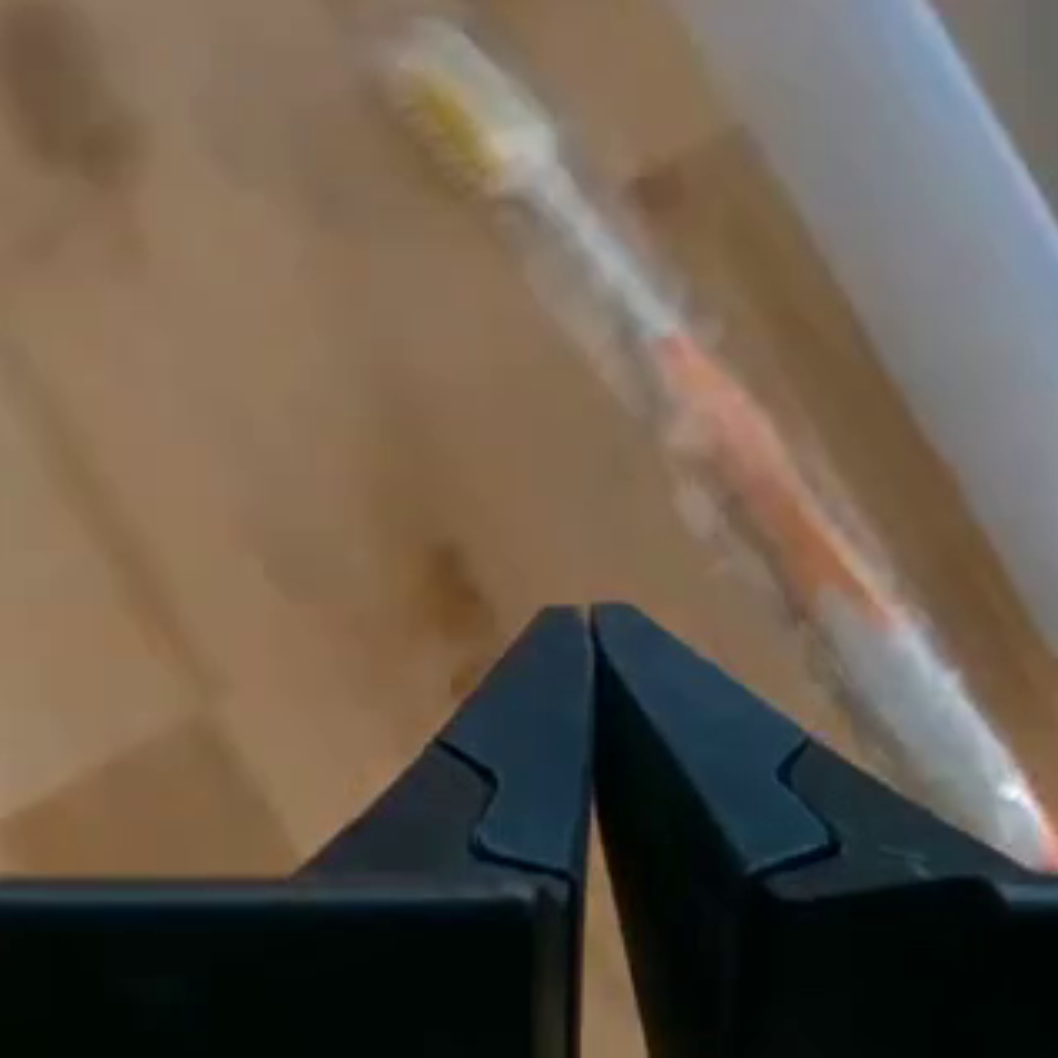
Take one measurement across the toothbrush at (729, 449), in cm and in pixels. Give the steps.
Physical size ≈ 1.8 cm
Edges: (689, 480), (769, 420)
Apparent size = √((769 − 689)² + (480 − 420)²) = 100 px
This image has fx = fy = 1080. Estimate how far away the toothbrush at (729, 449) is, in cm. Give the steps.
Depth = focal length × physical size / apparent size = 1080 × 1.8 / 100 = 19.4 cm
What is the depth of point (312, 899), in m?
0.034
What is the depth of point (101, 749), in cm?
17.4
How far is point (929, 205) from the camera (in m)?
0.191
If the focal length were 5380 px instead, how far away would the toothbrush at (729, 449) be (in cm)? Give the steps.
Depth = focal length × physical size / apparent size = 5380 × 1.8 / 100 = 96.8 cm
